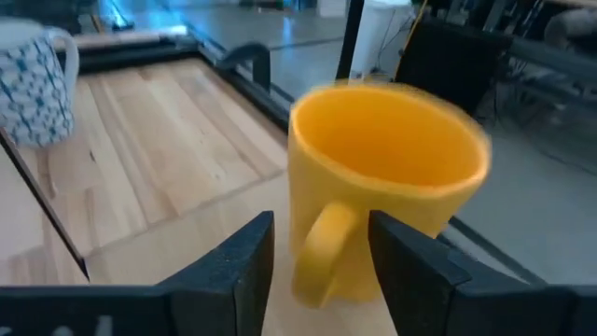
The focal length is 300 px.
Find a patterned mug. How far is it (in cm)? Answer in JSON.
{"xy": [35, 85], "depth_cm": 28.4}
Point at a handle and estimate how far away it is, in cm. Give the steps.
Position in the image: (334, 225)
Opposite edges: (303, 246), (339, 260)
Size in pixels = √((339 - 303)² + (260 - 246)²) = 39 px
True size ≈ 1.3 cm
Distance = focal length × true size / size in pixels = 300 × 1.3 / 39 = 10.0 cm
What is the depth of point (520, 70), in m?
2.27
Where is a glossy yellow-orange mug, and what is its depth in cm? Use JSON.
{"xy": [405, 163], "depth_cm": 17.6}
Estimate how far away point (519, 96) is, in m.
2.37
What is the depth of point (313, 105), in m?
0.16
